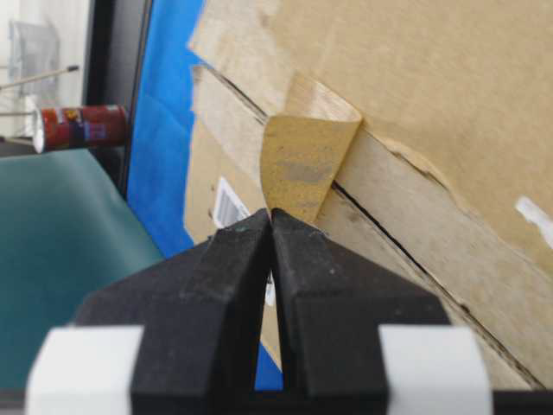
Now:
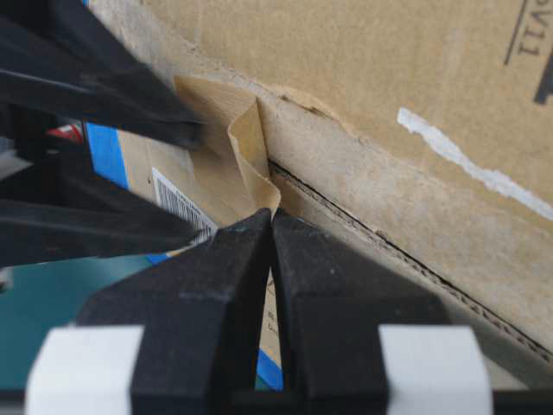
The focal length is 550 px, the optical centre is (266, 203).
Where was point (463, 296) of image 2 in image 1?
[536, 384]
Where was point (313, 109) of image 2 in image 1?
[426, 173]
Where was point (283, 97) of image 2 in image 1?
[395, 153]
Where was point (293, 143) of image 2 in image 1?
[392, 198]
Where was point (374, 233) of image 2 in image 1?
[458, 303]
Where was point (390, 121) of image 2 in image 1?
[508, 206]
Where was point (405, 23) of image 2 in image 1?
[551, 122]
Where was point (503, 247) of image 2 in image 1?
out of view
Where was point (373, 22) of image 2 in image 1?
[517, 111]
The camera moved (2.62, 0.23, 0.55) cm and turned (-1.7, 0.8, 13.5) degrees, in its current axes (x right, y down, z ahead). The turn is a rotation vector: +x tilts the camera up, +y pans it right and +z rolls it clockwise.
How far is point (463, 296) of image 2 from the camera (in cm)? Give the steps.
Match in image 1: (536, 384)
Lens distortion: small
Without the rotation = (536, 384) rotated by (1.7, -0.8, -13.5) degrees = (557, 299)
Disparity in x = 557 - 463 = 94 px
Pixels from centre = 557 - 266 = 291 px
Depth = (focal length * move right - pixels from centre * move ahead) / disparity = (550 * 2.62 - 291 * 0.55) / 94 = (1441 - 160.05) / 94 = 1280.95 / 94 = 13.6 cm
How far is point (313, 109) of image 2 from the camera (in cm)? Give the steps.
Match in image 1: (426, 173)
Lens distortion: small
Without the rotation = (426, 173) rotated by (1.7, -0.8, -13.5) degrees = (405, 121)
Disparity in x = 405 - 313 = 92 px
Pixels from centre = 405 - 266 = 139 px
Depth = (focal length * move right - pixels from centre * move ahead) / disparity = (550 * 2.62 - 139 * 0.55) / 92 = (1441 - 76.45) / 92 = 1364.55 / 92 = 14.8 cm
